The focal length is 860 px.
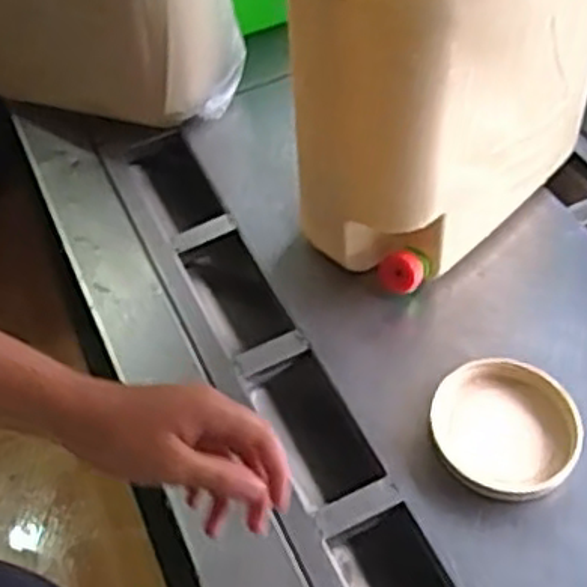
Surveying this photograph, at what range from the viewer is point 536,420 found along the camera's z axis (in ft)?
2.67

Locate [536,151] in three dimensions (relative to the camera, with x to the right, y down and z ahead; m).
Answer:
(0.249, -0.148, 0.891)

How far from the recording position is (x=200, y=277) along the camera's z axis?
1001mm

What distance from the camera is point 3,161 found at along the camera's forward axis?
1953mm

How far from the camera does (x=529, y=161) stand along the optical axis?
0.89 m

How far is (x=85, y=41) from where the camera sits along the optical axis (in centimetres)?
98.6

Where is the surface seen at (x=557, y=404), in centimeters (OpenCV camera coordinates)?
(23.8, 9.7, 81.9)

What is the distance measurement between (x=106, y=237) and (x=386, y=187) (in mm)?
378

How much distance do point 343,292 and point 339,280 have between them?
0.048 ft

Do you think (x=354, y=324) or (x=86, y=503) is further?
(x=86, y=503)

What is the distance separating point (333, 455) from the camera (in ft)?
2.99

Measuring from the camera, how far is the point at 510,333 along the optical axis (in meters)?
0.91

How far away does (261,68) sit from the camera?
1.20 metres

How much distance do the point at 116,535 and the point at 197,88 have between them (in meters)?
0.75

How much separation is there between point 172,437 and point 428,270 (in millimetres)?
453

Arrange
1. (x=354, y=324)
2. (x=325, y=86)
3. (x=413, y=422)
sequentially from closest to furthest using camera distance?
1. (x=325, y=86)
2. (x=413, y=422)
3. (x=354, y=324)

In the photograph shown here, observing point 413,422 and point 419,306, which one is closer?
point 413,422

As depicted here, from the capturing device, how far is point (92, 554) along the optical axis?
4.660 ft

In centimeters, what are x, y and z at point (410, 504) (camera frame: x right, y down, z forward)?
(10.0, 18.1, 79.5)

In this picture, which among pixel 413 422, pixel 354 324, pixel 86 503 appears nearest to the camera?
pixel 413 422

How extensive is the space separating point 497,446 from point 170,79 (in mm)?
569

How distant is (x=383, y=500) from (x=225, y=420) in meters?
0.29
